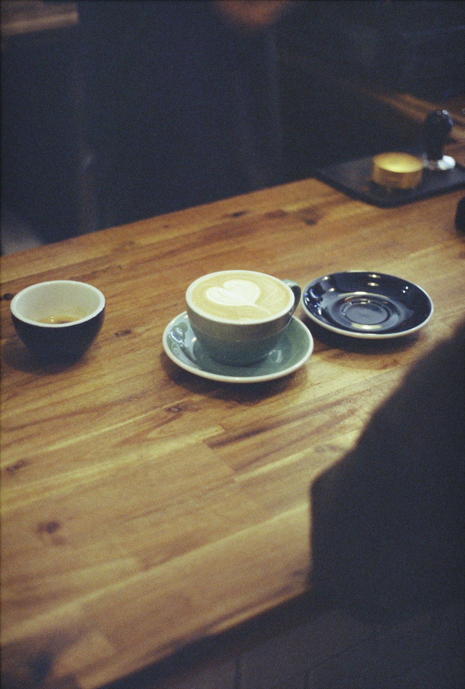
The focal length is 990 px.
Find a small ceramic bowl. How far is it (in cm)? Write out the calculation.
Position in the image: (58, 318)
Edges: (13, 323), (104, 314)
Apparent span = sqrt((104 - 13)^2 + (323 - 314)^2) = 91 px
Actual span: about 9.1 cm
Depth = focal length * actual span / apparent span = 990 * 9.1 / 91 = 99.0 cm
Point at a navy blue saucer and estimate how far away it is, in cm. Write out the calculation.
Position in the image: (367, 304)
Edges: (301, 300), (432, 311)
Apparent span = sqrt((432 - 301)^2 + (311 - 300)^2) = 131 px
Actual span: about 14.0 cm
Depth = focal length * actual span / apparent span = 990 * 14.0 / 131 = 105.8 cm
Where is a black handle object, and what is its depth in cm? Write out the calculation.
Position in the image: (436, 133)
Edges: (432, 160), (440, 110)
Apparent span = sqrt((440 - 432)^2 + (160 - 110)^2) = 51 px
Actual span: about 7.1 cm
Depth = focal length * actual span / apparent span = 990 * 7.1 / 51 = 137.8 cm
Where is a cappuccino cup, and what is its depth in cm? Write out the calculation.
Position in the image: (241, 314)
Edges: (190, 321), (297, 304)
Apparent span = sqrt((297 - 190)^2 + (321 - 304)^2) = 108 px
Actual span: about 10.3 cm
Depth = focal length * actual span / apparent span = 990 * 10.3 / 108 = 94.4 cm
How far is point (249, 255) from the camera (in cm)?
118.7
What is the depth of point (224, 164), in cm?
175.5
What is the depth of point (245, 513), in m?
0.81
